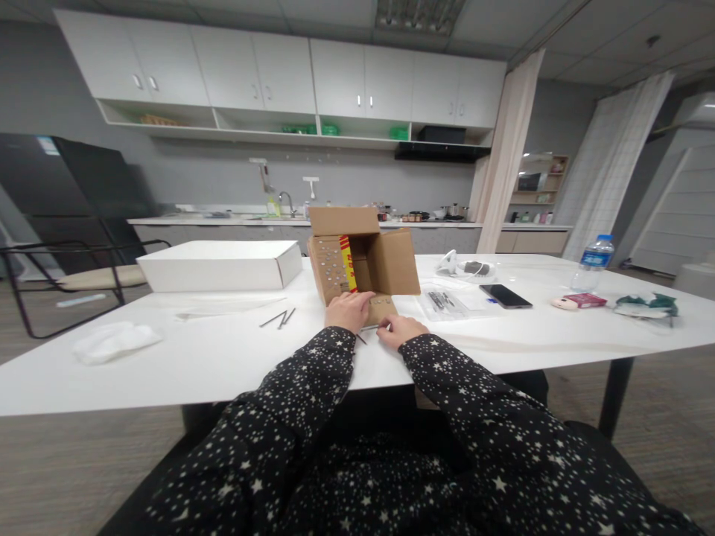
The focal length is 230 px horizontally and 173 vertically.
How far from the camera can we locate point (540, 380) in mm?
527

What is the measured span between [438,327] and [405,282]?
14.5 cm

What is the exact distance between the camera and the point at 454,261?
0.805 metres

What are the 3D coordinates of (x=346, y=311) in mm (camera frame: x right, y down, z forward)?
(-17, 102, 419)

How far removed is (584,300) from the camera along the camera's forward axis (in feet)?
1.753

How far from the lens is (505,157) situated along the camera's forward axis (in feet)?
6.328

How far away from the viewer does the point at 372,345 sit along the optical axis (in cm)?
43.0

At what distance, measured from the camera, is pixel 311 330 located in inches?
20.20

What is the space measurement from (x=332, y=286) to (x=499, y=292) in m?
0.486

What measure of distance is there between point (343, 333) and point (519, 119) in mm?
2511

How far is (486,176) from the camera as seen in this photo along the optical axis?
2.235 metres

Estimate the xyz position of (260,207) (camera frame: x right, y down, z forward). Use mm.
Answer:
(-1063, -897, 2912)

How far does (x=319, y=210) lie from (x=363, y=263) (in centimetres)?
25.2

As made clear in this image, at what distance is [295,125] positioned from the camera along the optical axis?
2308 mm

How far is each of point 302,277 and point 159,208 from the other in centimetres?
293.1

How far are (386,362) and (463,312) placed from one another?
10.17 inches

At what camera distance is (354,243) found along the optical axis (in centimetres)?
69.9

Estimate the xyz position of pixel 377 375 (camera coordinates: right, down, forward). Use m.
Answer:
(0.031, 0.224, 0.362)
